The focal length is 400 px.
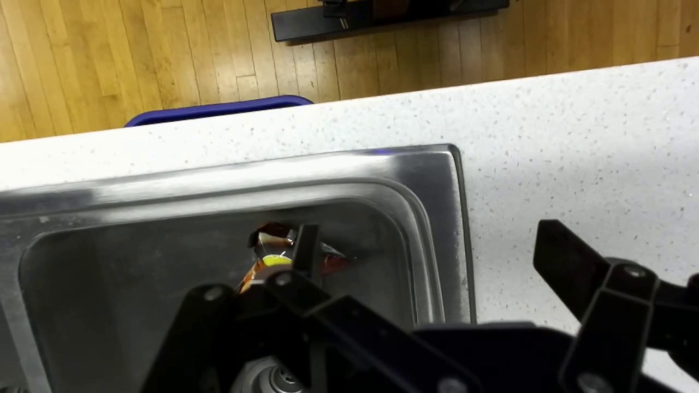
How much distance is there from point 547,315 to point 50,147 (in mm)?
444

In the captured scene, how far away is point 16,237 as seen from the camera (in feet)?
1.143

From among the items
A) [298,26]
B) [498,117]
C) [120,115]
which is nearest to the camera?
[498,117]

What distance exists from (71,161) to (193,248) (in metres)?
0.169

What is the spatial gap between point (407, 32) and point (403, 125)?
88.3 cm

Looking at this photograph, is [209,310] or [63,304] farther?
[63,304]

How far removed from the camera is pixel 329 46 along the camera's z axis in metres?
1.119

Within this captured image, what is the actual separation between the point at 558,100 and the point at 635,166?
0.084 metres

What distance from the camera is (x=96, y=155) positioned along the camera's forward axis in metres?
0.331

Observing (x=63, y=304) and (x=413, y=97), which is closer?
(x=413, y=97)

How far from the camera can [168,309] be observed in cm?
48.7

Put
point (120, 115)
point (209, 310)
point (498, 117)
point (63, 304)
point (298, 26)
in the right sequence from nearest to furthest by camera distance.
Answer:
point (209, 310), point (498, 117), point (63, 304), point (298, 26), point (120, 115)

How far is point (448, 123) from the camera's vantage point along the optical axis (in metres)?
0.316

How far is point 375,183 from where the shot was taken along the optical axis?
0.319m

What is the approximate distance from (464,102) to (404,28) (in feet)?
2.876

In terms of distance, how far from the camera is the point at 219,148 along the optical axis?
32.5 centimetres

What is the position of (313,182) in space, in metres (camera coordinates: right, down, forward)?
(-0.031, -0.012, 0.318)

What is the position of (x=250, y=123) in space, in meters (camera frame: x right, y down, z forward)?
(-0.082, -0.060, 0.321)

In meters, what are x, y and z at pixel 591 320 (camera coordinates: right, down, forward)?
(0.052, 0.027, 0.088)

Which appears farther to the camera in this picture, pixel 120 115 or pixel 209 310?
pixel 120 115

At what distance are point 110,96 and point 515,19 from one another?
1180 mm

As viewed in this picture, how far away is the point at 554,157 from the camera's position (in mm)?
319

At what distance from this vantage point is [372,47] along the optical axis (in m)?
1.111
